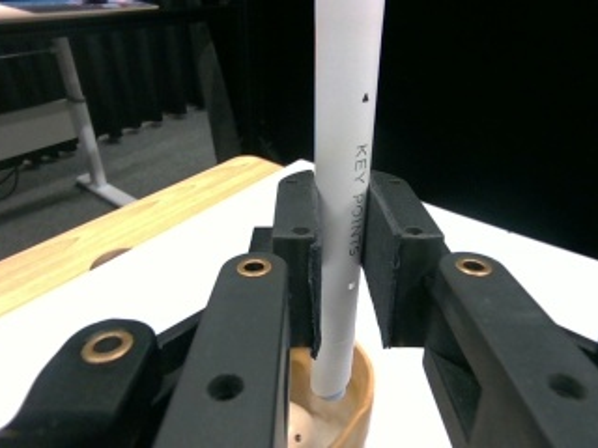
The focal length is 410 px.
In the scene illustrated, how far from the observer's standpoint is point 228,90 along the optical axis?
1.372 metres

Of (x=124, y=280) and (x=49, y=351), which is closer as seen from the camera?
(x=49, y=351)

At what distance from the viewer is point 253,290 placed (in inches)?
2.39

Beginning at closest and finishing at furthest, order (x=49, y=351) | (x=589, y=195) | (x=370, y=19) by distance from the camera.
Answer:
(x=370, y=19) → (x=49, y=351) → (x=589, y=195)

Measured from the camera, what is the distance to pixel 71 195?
173.8 centimetres

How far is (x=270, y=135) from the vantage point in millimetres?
1379

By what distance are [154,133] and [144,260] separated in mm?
2176

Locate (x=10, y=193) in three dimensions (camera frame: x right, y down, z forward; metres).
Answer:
(-1.227, -0.131, 1.748)

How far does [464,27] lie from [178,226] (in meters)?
0.647

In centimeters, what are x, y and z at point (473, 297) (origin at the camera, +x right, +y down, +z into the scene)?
(2.6, 1.1, 5.9)

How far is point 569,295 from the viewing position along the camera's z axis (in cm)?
30.9

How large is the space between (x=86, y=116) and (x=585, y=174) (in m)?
1.617

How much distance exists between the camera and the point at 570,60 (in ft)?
2.022

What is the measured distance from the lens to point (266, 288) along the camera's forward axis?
6.1 centimetres

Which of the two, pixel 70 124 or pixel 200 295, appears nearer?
pixel 200 295

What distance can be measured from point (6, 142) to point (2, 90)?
40.8 cm

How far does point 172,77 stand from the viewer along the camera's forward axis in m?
2.395
